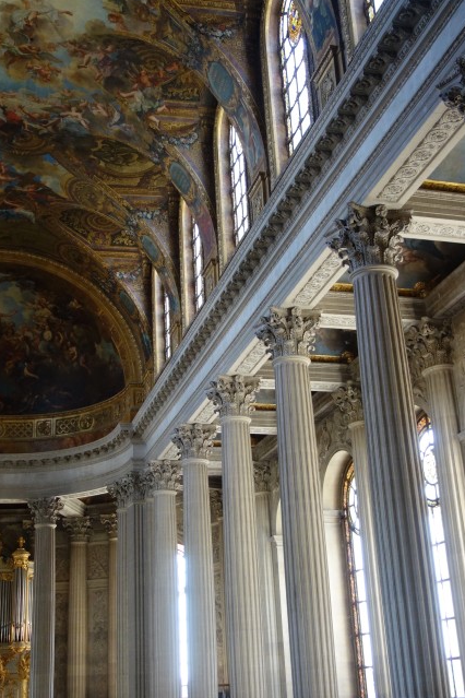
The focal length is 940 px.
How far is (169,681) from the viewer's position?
22363 mm

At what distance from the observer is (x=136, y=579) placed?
24777mm

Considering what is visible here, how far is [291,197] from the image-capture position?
47.7 ft

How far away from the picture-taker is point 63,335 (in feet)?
95.5

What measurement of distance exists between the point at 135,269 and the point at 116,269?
550 millimetres

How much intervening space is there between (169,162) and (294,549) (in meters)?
10.2

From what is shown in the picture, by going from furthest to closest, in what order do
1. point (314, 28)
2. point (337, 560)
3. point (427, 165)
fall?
point (337, 560), point (314, 28), point (427, 165)

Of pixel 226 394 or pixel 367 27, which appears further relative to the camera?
pixel 226 394

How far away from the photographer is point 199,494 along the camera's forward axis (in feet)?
67.9

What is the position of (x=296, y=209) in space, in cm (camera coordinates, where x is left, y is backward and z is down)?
(-100, -1467, -219)

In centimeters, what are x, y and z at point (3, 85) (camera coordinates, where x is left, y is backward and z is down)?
(504, -2083, -580)

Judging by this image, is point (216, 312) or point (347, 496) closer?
point (216, 312)

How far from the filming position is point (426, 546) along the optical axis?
11.1 metres

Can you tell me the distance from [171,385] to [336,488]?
188 inches

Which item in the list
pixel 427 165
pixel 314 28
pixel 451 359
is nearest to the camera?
pixel 427 165

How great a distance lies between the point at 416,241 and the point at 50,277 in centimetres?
1539

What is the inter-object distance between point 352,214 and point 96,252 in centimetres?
1471

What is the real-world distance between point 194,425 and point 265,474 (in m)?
5.14

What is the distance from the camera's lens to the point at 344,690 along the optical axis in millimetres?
21358

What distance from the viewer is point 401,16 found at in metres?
10.8

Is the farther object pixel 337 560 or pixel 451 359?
pixel 337 560

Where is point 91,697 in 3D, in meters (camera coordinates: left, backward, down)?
(4.32, -28.49, 10.65)

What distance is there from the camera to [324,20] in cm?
1371
